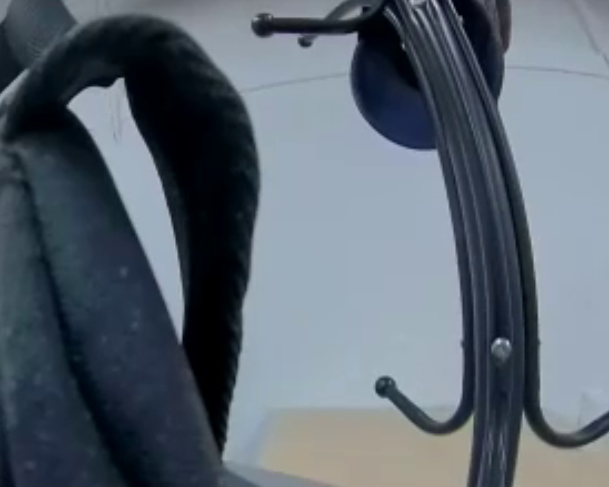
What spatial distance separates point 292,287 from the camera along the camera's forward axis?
1341 mm

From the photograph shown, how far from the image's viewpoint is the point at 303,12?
1607mm

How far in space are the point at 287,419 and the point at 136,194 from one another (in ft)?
3.798

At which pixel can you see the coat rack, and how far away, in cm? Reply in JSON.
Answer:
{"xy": [467, 230], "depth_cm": 22.3}

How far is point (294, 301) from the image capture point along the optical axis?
1.332 metres

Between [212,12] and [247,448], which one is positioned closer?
[247,448]

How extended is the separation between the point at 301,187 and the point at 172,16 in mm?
1214

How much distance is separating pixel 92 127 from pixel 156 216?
25.65 inches

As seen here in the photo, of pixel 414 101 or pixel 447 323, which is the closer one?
pixel 414 101

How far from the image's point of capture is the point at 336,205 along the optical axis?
4.636ft

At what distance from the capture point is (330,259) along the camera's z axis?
1.370 metres

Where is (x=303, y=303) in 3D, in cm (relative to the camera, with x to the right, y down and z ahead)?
(0.1, 23.1, 133.1)

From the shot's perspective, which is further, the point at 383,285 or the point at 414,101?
the point at 383,285

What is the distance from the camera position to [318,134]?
1476 mm

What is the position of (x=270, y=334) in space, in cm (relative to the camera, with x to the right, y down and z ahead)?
(-12.3, 35.5, 130.1)

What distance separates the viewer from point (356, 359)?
50.94 inches

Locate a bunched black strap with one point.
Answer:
(87, 383)

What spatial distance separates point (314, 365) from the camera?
1.283 metres

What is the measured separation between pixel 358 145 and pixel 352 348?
810 mm
